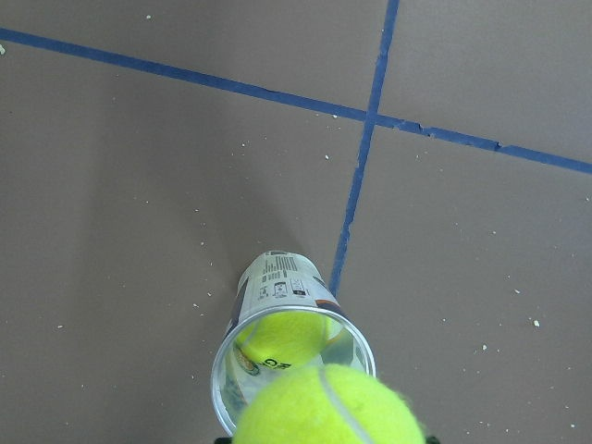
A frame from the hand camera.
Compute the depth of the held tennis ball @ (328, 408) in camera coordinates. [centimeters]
Roughly 14.6 centimeters.

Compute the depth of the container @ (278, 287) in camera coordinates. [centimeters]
Roughly 24.9 centimeters.

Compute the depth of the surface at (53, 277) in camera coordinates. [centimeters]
Roughly 39.5 centimeters.

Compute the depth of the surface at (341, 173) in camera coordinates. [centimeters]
Roughly 40.3 centimeters.

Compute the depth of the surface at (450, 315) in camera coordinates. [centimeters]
Roughly 42.3 centimeters.

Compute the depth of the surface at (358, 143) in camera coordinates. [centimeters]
Roughly 40.2 centimeters.

